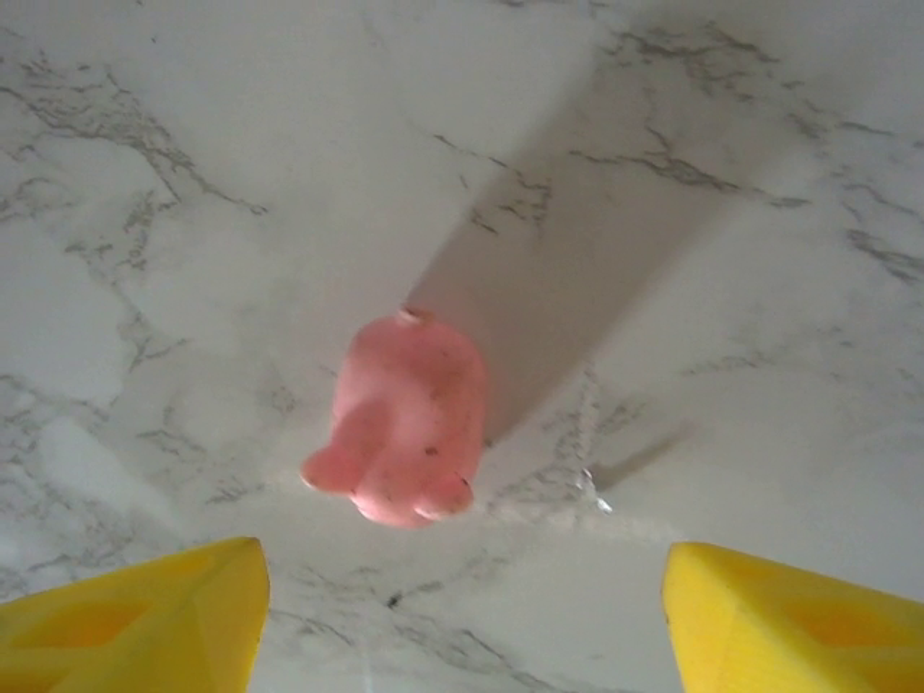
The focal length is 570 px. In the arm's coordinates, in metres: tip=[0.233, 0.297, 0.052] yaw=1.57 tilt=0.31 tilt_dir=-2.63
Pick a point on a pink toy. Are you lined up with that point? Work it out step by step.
Pink toy: pixel (402, 454)
Going straight down, the gripper lands at: (492, 479)
Error right in the image ≈ -0.014 m
Error up in the image ≈ 0.014 m
Image right, in the arm's axes = (cos(yaw), sin(yaw)) = (cos(1.57), sin(1.57)) = (0.001, 1.000)
Image up, in the arm's axes = (-sin(yaw), cos(yaw)) = (-1.000, 0.001)
Move = error right × image right + error up × image up = -0.014 × (0.001, 1.000) + 0.014 × (-1.000, 0.001) = (-0.014, -0.014) m
New position = tip + move = (0.233, 0.297) + (-0.014, -0.014) = (0.219, 0.283) m
Distance to move = √((-0.014)² + (-0.014)²) = 0.01980 m
Lined up (within 0.02 m)? 0.01980 < 0.02, so yes
